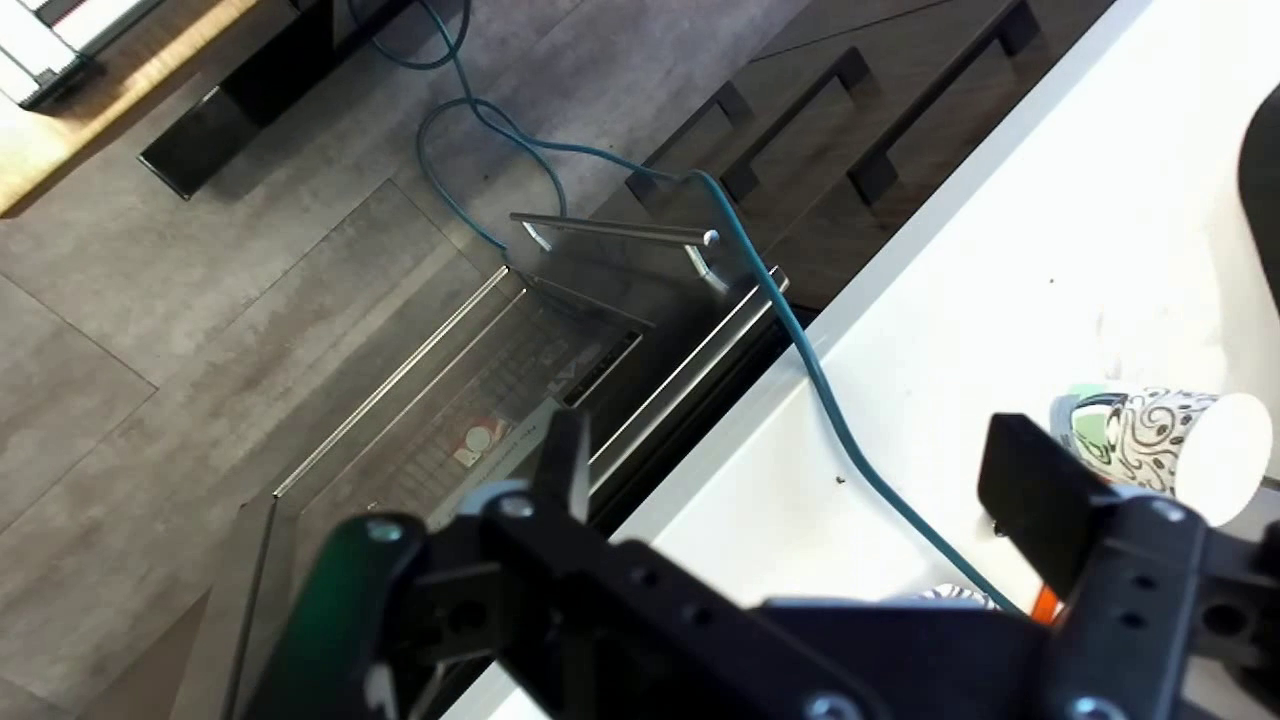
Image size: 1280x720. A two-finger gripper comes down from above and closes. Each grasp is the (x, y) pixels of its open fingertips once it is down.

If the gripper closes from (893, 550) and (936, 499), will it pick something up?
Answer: Yes

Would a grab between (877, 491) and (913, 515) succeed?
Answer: No

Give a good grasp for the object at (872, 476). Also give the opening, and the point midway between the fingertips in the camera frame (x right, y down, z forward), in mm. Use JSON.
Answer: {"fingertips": [[879, 519], [908, 487]], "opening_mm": 30, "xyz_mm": [172, 97, 507]}

